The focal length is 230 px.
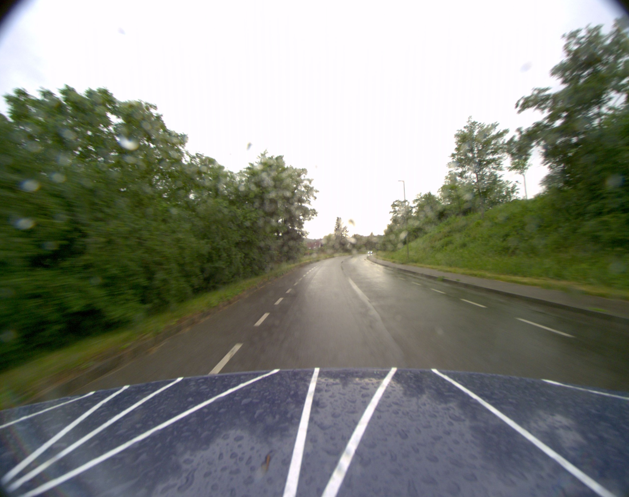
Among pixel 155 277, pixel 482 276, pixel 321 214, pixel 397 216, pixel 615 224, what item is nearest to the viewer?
pixel 155 277

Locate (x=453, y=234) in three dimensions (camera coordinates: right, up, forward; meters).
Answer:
(13.92, 1.34, 22.67)

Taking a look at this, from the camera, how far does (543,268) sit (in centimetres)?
896

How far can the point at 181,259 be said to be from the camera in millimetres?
5885

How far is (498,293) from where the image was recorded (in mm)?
7401

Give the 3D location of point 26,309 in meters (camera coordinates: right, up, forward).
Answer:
(-4.26, -0.90, 3.42)

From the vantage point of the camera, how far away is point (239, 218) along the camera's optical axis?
10184 millimetres

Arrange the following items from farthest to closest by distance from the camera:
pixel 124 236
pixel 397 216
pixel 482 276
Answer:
pixel 397 216 → pixel 482 276 → pixel 124 236

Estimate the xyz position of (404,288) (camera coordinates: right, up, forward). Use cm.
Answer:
(385, -170, 963)

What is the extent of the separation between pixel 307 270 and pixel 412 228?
22.9 meters

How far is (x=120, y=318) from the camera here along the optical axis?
3876 mm

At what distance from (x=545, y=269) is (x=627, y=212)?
3.14 metres

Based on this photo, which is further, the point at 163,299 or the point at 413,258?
the point at 413,258

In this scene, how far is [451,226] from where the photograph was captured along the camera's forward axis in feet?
82.7

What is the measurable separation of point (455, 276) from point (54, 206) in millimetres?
14743

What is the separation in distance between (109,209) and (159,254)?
7.77 ft

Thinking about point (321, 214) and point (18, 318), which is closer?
point (18, 318)

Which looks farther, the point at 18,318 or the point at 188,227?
the point at 188,227

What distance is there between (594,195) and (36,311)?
635 inches

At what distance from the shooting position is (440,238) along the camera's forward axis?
23733 millimetres

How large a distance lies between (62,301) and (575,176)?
16.1m

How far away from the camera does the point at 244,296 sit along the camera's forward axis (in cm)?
847

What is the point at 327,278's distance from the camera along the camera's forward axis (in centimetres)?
1389
